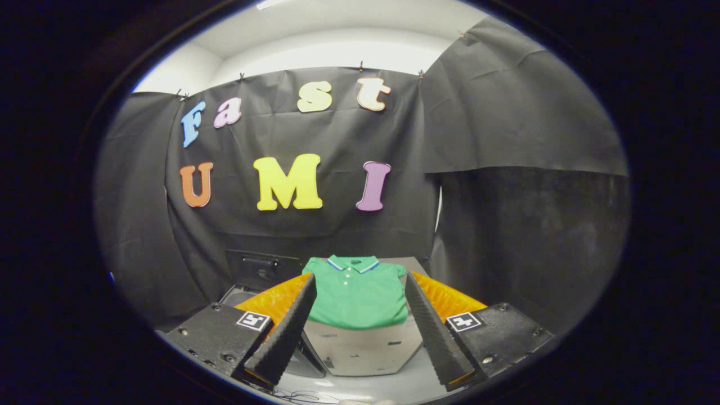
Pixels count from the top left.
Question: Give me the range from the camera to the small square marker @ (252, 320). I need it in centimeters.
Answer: 5.7cm.

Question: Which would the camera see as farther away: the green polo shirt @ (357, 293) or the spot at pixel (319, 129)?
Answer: The spot at pixel (319, 129).

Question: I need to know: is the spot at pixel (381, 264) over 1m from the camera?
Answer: No.

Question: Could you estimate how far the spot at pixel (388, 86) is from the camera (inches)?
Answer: 31.9in.

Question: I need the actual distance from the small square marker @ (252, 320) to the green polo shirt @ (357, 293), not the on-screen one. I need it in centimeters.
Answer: 37.2cm.

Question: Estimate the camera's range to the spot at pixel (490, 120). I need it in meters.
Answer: 0.403m.

